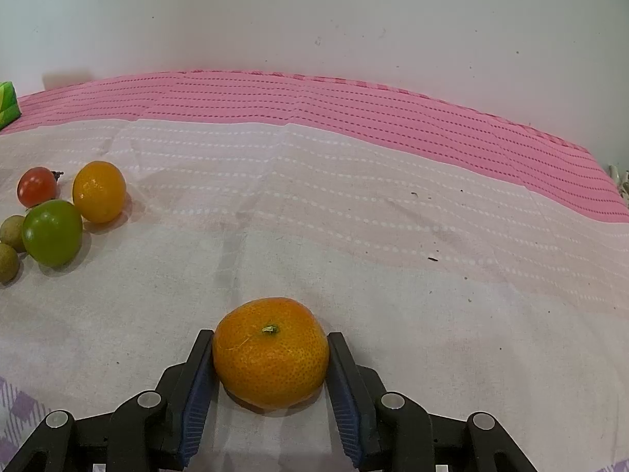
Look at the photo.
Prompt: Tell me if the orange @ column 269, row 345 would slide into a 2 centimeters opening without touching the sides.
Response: No.

